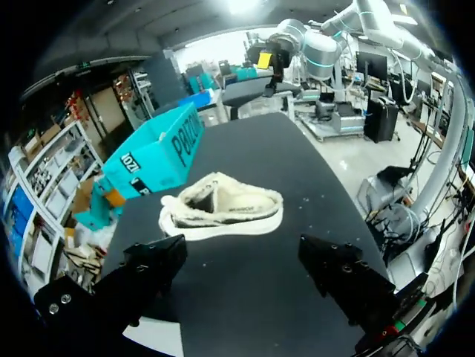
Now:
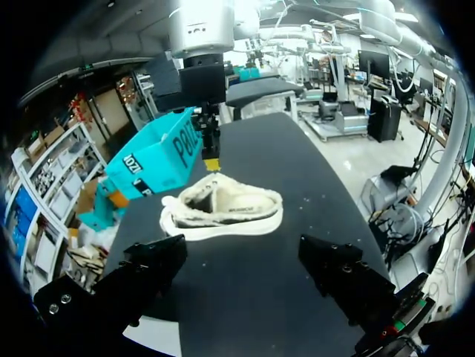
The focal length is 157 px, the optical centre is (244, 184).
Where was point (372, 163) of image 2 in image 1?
[368, 163]
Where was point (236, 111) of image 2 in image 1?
[233, 110]
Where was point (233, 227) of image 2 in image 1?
[233, 226]
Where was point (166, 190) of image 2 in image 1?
[164, 189]
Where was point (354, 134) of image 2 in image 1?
[350, 134]
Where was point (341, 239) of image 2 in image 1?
[341, 238]
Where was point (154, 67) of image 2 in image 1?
[151, 65]
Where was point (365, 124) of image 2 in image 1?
[362, 125]
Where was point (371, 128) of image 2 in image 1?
[367, 128]
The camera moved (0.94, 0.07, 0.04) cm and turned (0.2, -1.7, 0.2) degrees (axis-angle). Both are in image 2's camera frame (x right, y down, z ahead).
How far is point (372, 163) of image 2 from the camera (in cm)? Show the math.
In image 1: (368, 163)
Lens distortion: too large to triangulate
Depth ≈ 126.8 cm
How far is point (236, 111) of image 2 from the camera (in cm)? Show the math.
In image 1: (233, 110)
Lens distortion: too large to triangulate
Depth ≈ 128.0 cm
